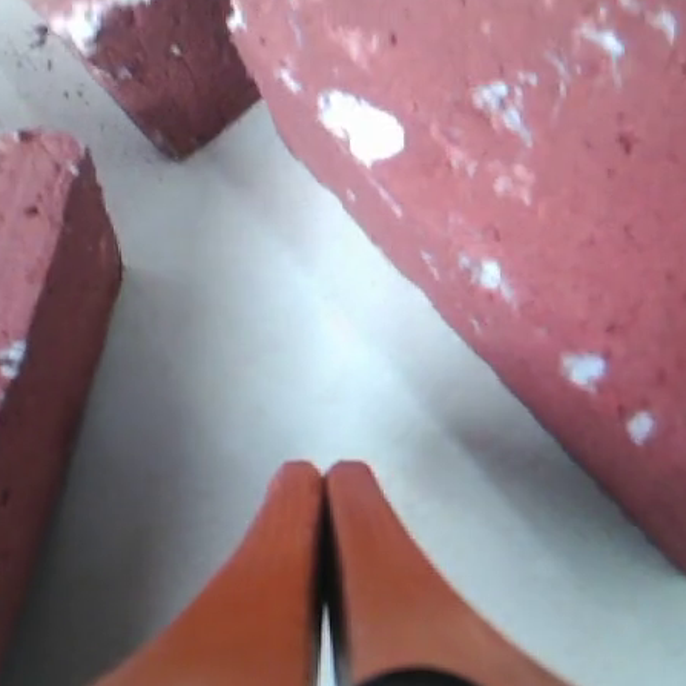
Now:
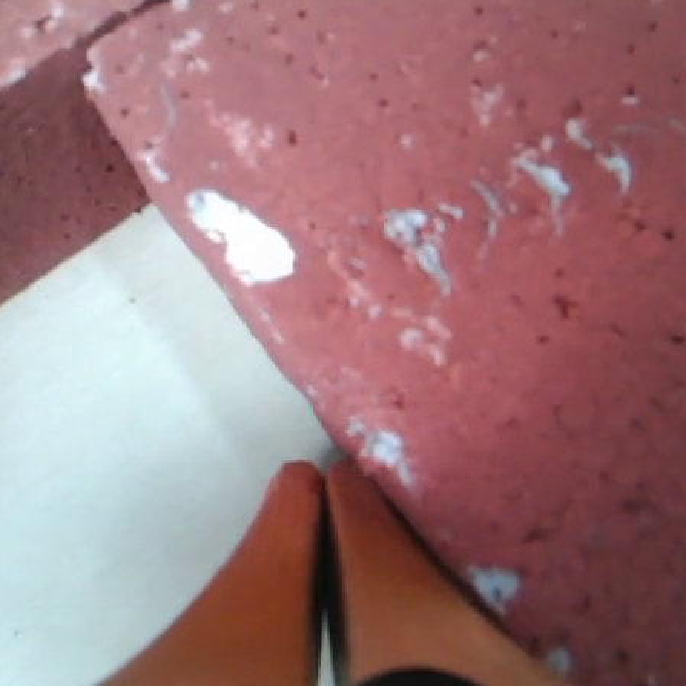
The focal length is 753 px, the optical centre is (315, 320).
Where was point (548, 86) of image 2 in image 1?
out of view
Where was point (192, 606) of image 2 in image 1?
on the gripper
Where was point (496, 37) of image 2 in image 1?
out of view
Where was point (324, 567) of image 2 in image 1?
on the gripper
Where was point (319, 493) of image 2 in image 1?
on the gripper
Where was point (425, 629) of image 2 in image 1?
on the gripper
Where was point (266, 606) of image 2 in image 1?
on the gripper
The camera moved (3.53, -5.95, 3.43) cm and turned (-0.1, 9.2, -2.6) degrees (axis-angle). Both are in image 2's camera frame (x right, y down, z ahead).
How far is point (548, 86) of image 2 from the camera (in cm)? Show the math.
Match in image 1: out of view, so can't triangulate
Estimated depth ≈ 9.9 cm
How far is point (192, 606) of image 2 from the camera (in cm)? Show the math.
Match in image 1: it moves with the camera, so can't triangulate
Estimated depth ≈ 7.7 cm
